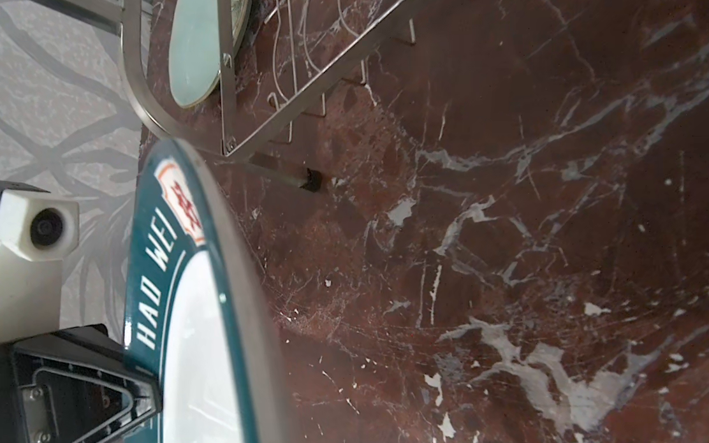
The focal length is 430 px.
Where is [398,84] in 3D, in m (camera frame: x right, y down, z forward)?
(0.026, -0.084, 0.308)

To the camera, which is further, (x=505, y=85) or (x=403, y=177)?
(x=403, y=177)

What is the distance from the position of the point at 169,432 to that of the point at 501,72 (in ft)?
0.792

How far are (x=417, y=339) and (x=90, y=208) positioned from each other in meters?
0.662

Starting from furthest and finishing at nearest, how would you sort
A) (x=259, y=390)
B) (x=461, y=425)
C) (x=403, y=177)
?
(x=403, y=177)
(x=461, y=425)
(x=259, y=390)

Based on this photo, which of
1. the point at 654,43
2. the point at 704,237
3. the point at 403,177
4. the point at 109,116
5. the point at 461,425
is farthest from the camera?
the point at 109,116

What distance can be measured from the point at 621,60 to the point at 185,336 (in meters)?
0.219

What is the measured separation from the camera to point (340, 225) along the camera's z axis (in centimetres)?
32.6

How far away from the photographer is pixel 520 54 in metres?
0.252

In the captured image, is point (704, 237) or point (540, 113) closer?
point (704, 237)

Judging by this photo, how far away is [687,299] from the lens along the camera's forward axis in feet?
0.610

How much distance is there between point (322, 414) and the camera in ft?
1.009

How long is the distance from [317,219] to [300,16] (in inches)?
7.12

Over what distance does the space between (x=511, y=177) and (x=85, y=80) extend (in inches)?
28.96

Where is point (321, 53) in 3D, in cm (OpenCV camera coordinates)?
(-3.2, -12.8, 37.6)

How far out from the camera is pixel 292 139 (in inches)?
15.17

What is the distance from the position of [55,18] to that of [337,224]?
0.665 metres

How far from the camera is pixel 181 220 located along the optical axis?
5.68 inches

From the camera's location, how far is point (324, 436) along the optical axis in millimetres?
301

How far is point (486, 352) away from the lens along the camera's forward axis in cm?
23.4

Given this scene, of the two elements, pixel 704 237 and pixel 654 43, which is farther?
pixel 654 43

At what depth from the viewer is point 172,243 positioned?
0.505ft

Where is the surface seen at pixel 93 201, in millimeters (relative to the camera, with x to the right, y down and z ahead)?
(-456, -32, 700)
